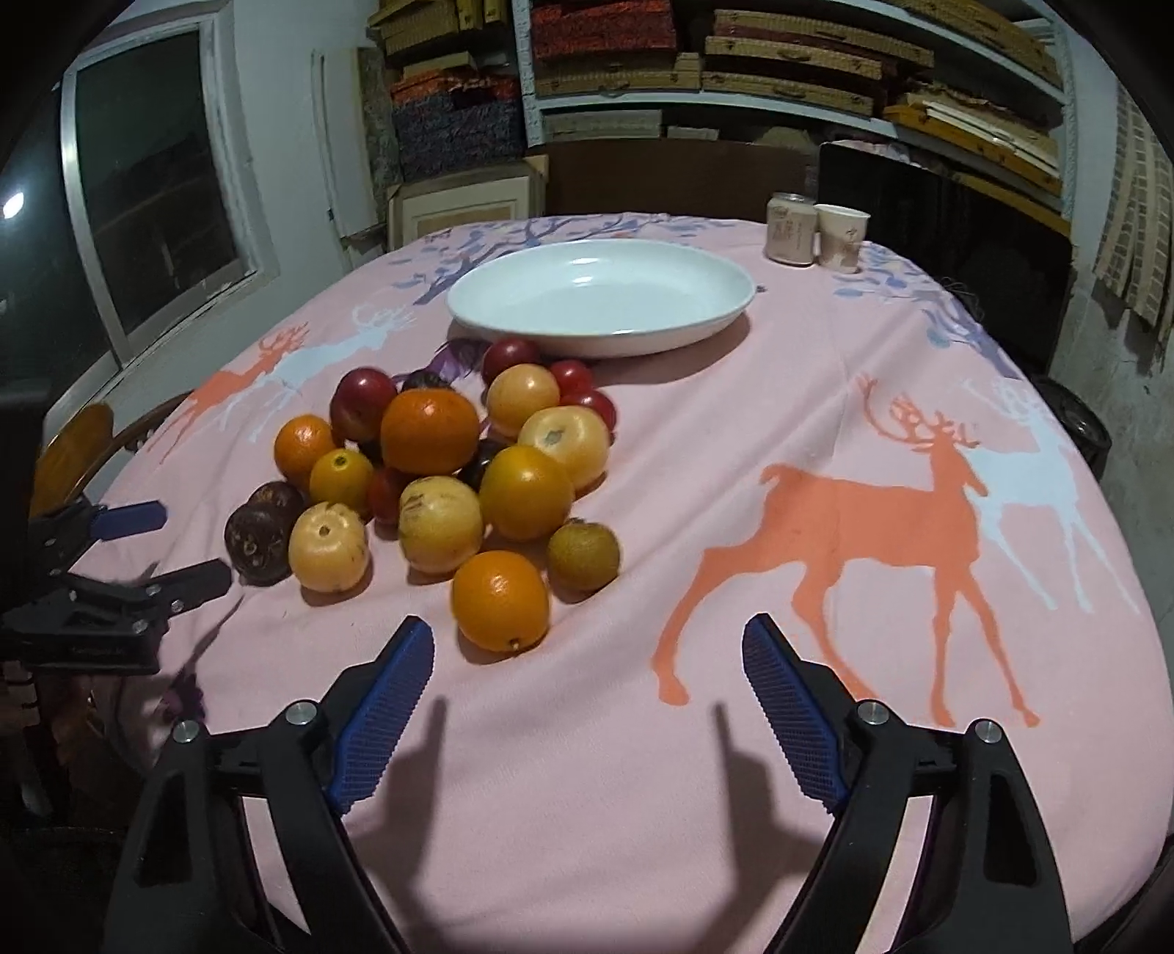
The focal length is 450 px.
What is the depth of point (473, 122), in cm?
117.8
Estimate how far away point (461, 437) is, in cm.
18.4
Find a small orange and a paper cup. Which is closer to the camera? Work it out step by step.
Small orange: at (499, 597), depth ≈ 14.7 cm
Paper cup: at (841, 227), depth ≈ 41.6 cm
Comparison: 14.7 < 41.6
Closer to the camera: small orange
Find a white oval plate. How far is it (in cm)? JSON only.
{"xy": [588, 296], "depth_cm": 38.7}
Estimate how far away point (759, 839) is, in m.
0.102
